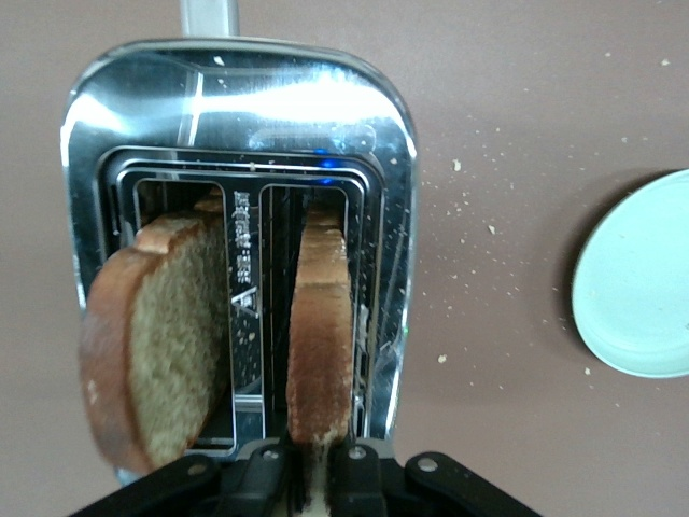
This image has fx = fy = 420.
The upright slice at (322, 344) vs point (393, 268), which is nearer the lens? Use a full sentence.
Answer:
Comparing the upright slice at (322, 344) and point (393, 268), the smaller distance from the camera belongs to the upright slice at (322, 344).
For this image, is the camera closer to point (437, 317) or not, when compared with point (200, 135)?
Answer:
no
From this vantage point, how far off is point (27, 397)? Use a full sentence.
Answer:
From the lens, point (27, 397) is about 40.5 centimetres away.
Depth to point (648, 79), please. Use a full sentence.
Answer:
From the look of it, point (648, 79) is 33.4 centimetres from the camera.
